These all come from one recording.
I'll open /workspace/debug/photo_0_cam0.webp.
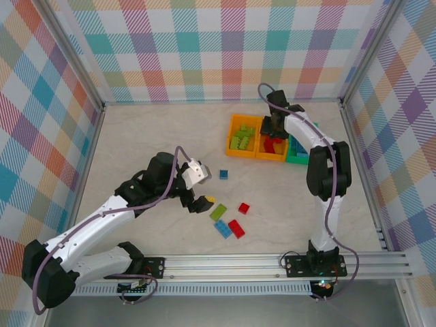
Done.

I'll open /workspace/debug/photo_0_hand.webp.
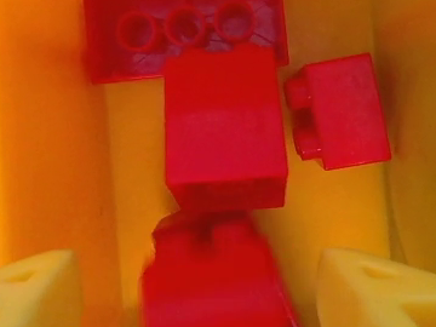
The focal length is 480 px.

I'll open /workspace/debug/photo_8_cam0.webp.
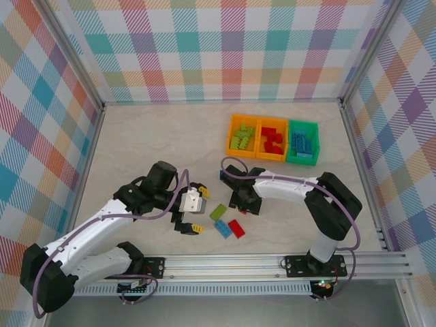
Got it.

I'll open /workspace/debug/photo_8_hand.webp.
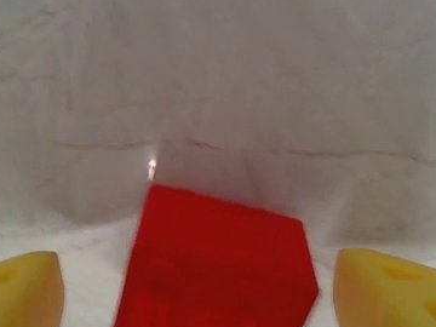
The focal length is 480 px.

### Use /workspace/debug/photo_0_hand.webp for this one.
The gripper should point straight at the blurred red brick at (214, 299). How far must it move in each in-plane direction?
right 0.2 inches; down 1.4 inches

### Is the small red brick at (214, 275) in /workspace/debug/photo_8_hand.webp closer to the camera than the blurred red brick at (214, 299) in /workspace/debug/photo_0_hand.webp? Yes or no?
yes

